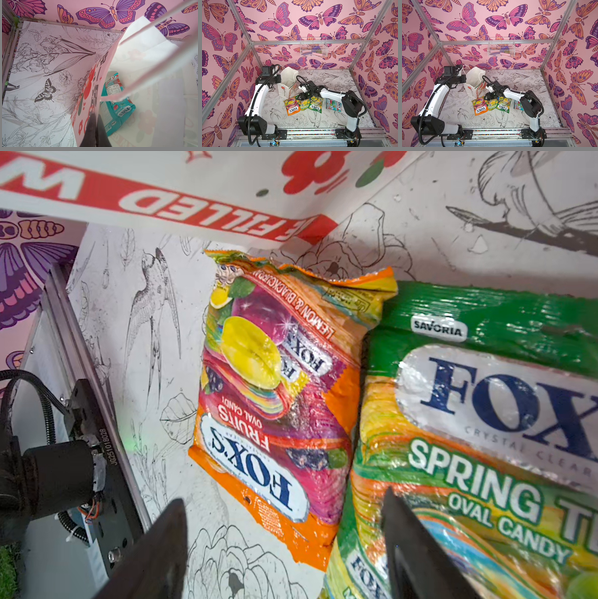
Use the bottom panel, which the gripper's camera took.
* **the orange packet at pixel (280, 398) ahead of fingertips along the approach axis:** 7.4 centimeters.
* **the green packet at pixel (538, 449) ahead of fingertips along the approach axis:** 2.2 centimeters.
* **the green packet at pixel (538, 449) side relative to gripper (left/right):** Right.
